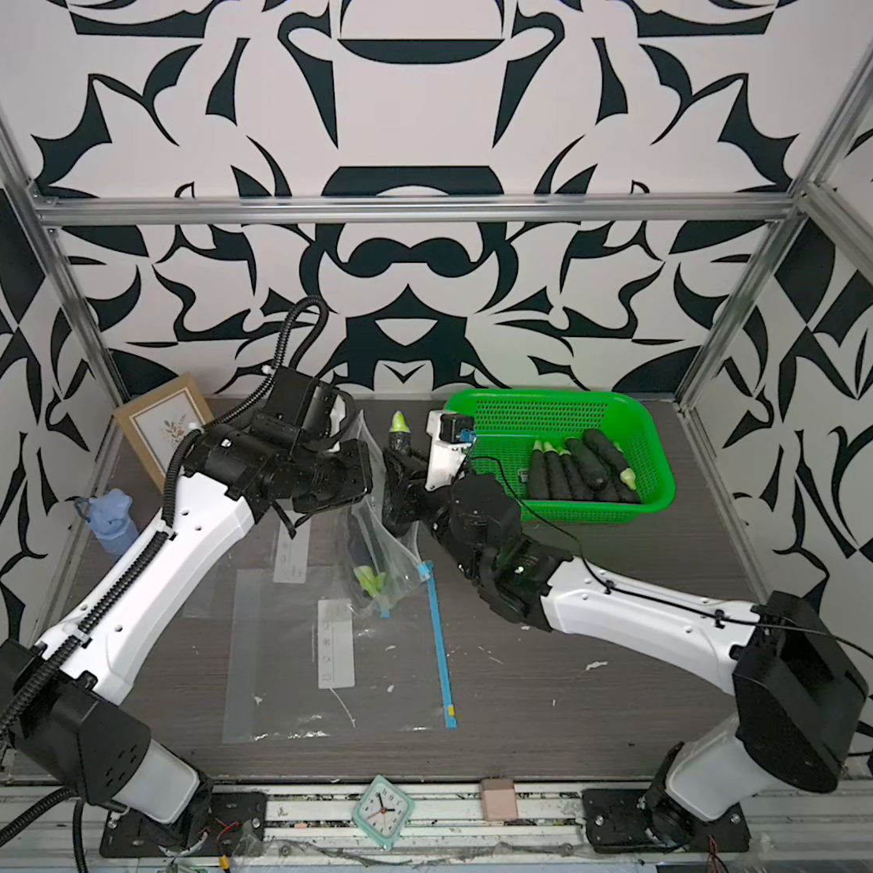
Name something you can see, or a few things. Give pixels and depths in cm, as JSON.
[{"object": "small pink block", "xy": [498, 793], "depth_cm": 76.6}, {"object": "near clear zip-top bag", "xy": [363, 668], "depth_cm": 88.6}, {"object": "mint square clock", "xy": [384, 810], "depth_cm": 74.8}]
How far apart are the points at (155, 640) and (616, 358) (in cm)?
104.3
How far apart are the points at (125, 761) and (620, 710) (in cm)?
67.6
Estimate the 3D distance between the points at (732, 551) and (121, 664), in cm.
99.6
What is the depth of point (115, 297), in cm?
108.8
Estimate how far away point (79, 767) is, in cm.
40.8
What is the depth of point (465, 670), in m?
0.887
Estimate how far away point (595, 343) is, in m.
1.175
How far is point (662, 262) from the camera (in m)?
1.041
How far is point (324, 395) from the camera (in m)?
0.587
